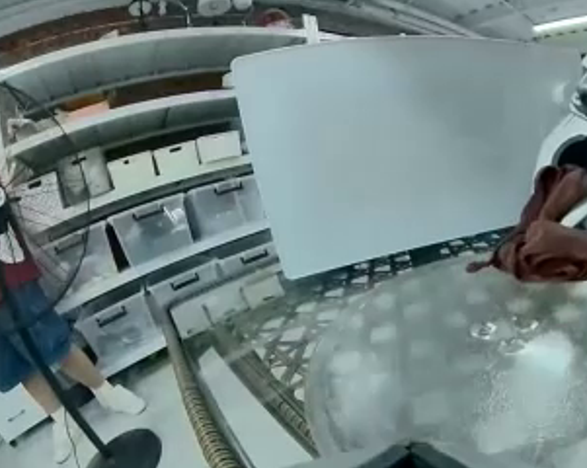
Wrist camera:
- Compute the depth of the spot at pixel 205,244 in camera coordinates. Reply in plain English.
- Maybe 187.7 centimeters.
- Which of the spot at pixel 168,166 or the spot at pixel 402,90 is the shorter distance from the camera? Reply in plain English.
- The spot at pixel 402,90 is closest.
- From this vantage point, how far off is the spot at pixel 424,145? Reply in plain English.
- Close to 32.0 centimeters.
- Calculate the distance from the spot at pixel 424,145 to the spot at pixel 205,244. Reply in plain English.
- About 170.1 centimeters apart.
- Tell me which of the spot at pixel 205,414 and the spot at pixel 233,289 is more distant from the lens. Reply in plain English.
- The spot at pixel 233,289 is further away.
